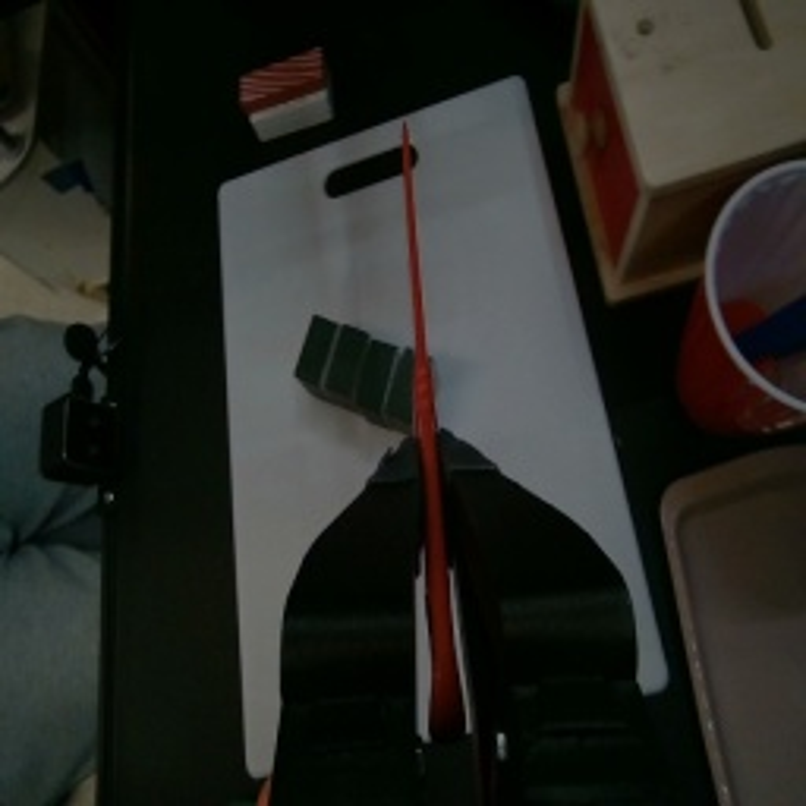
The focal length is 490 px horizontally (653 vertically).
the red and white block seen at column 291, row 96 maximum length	76 mm
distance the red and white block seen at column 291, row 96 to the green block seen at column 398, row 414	240 mm
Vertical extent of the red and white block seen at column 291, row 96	39 mm
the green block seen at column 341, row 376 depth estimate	337 mm
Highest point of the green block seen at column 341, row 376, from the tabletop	41 mm
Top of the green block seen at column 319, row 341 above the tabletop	41 mm
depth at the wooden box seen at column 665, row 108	264 mm
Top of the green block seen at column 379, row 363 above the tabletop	40 mm
